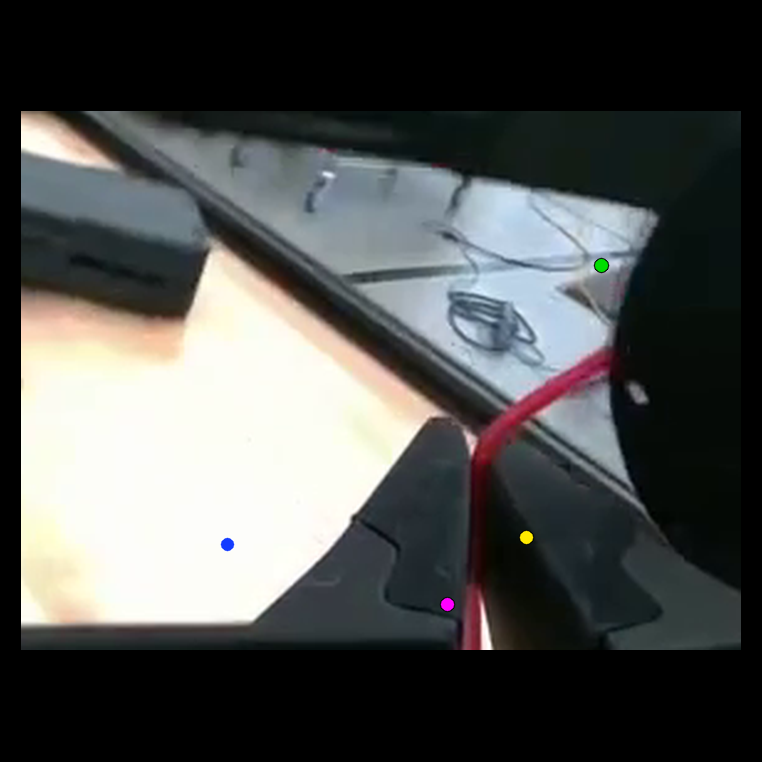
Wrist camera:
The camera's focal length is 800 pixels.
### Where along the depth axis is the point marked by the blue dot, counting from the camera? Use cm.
around 27.3 centimeters

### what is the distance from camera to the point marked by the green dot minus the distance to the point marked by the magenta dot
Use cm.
around 374.4 centimeters

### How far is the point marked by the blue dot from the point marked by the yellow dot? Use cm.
around 21.0 centimeters

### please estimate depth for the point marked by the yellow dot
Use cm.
around 7.8 centimeters

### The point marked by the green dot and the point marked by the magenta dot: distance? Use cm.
around 393.2 centimeters

